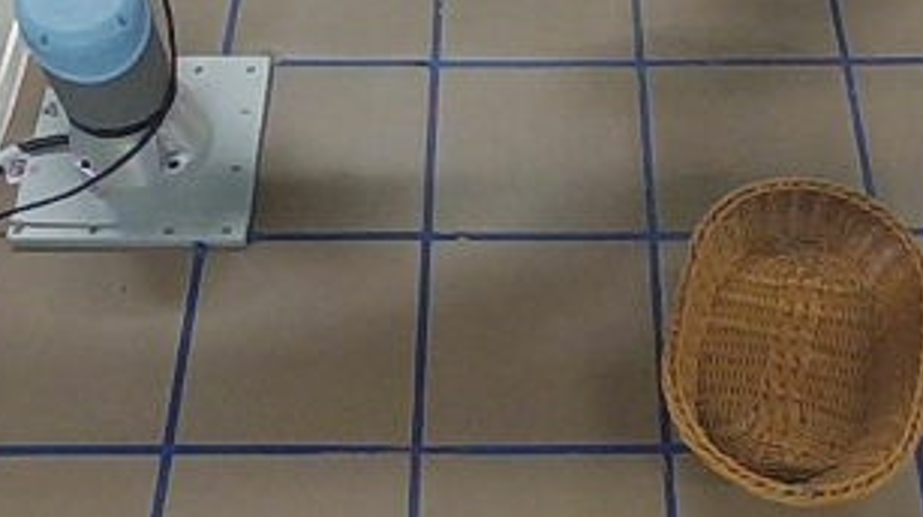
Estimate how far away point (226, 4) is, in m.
1.347
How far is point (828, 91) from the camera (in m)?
1.272
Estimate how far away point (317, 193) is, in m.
1.215
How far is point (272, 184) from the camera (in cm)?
121.8
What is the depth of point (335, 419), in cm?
108.1
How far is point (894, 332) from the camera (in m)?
1.074
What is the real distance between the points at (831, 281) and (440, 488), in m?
0.447
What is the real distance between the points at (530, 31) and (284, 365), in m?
0.500
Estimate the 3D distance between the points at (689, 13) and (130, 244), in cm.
69.7
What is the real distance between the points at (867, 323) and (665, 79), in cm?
37.2
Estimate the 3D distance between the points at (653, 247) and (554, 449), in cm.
25.1
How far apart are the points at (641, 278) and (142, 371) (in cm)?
51.4
